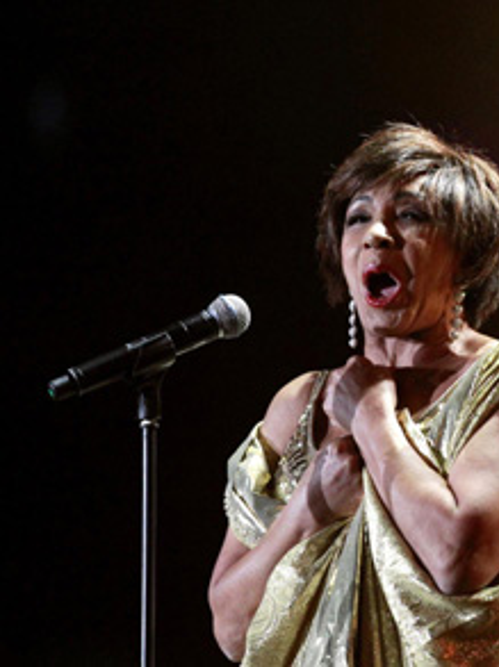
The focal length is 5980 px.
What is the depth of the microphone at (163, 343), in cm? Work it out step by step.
Edges: (52, 400), (249, 305)
True size parallel to the image plane: about 21.4 cm
Apparent size = sqrt((249 - 52)^2 + (400 - 305)^2) = 219 px
Distance from the camera = focal length * true size / apparent size = 5980 * 21.4 / 219 = 584.3 cm
